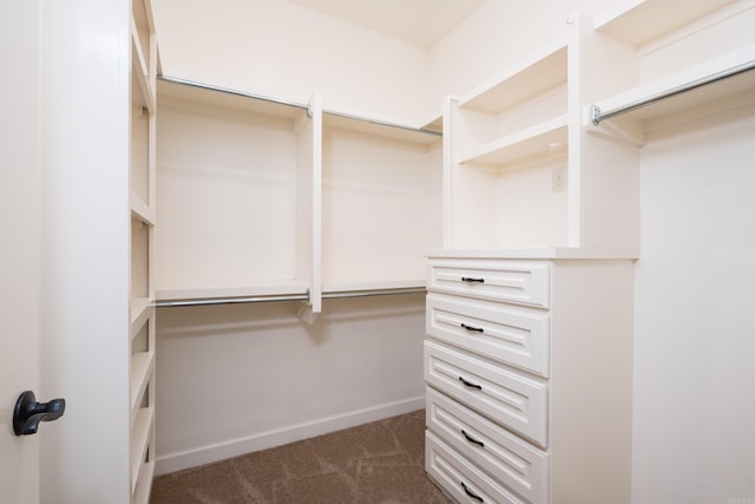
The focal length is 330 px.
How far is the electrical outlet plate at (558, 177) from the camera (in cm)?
161.6
